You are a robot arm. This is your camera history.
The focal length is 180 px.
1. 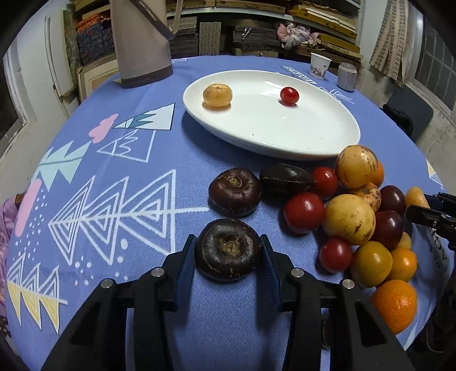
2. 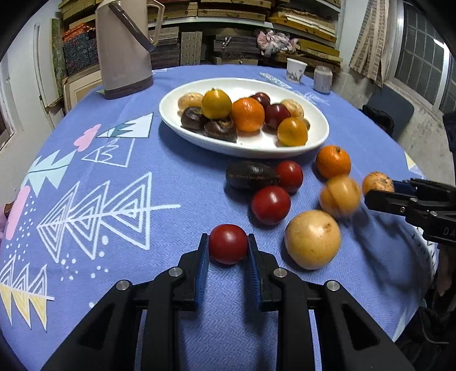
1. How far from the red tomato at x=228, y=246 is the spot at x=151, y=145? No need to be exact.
7 inches
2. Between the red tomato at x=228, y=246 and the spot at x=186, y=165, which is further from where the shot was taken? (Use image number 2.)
the spot at x=186, y=165
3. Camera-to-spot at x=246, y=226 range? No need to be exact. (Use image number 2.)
6 inches
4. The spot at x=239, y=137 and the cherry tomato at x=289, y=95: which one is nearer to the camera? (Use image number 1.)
the spot at x=239, y=137
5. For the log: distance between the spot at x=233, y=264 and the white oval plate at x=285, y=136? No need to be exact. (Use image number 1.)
7 inches
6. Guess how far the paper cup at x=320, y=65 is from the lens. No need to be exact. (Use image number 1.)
16 inches
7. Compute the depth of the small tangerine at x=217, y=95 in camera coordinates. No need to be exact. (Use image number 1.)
8 inches
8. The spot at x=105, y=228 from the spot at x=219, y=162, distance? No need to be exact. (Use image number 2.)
5 inches
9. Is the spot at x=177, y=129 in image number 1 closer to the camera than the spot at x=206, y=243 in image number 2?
no
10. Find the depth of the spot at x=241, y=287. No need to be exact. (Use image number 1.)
4 inches
